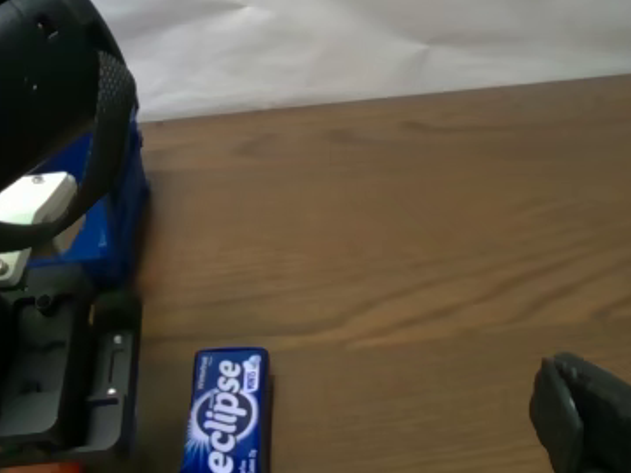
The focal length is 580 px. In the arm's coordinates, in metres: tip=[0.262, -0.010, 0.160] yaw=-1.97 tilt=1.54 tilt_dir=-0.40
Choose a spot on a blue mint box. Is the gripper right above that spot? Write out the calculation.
Blue mint box: at (226, 454)
Going straight down, the gripper lands: below the picture
Offset right in the picture ≈ -0.035 m
Offset up in the picture ≈ 0.081 m
Picture right, in the arm's axes = (cos(yaw), sin(yaw)) = (cos(-1.97), sin(-1.97)) = (-0.389, -0.921)
Picture up, in the arm's axes = (-sin(yaw), cos(yaw)) = (0.921, -0.389)
Move = offset right · picture right + offset up · picture up = -0.035 · (-0.389, -0.921) + 0.081 · (0.921, -0.389) = (0.088, 0.001) m
Target = tip + move = (0.262, -0.010) + (0.088, 0.001) = (0.350, -0.009) m
Distance to move = √(0.088² + 0.001²) = 0.088 m
Lined up (within 0.02 m)? 0.088 ≥ 0.02, so no
